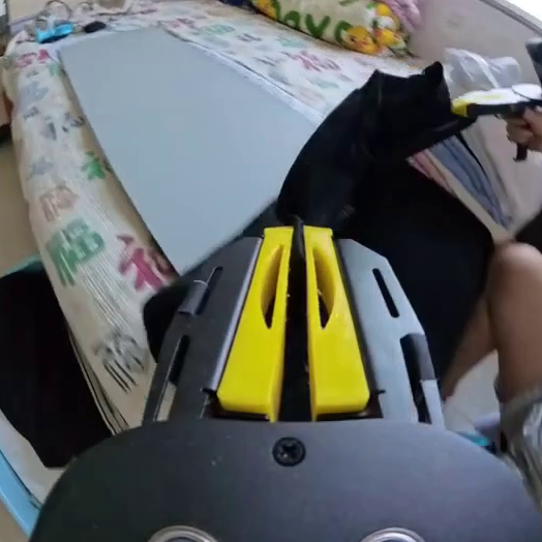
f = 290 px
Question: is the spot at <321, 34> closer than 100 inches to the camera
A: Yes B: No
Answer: A

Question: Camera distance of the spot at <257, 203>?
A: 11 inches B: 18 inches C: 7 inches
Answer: B

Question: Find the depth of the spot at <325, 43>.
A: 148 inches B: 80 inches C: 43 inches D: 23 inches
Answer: C

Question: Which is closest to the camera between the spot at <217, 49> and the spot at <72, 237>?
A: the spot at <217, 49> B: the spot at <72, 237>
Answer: B

